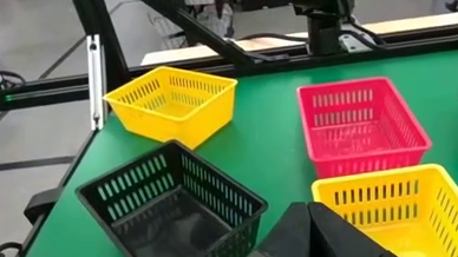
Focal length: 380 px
From the fingertips, how far forward (along the gripper axis) is the yellow basket seen at (406, 206)? In meters, please. Roughly is fine. Just the number.
Answer:
0.20
From the fingertips, how far forward (along the gripper axis) is the black basket seen at (176, 213)? In meters, please. Roughly is fine. Just the number.
Answer:
0.24
From the fingertips, how far forward (along the gripper axis) is the red basket seen at (365, 136)? In meters, please. Roughly is fine. Just the number.
Answer:
0.33
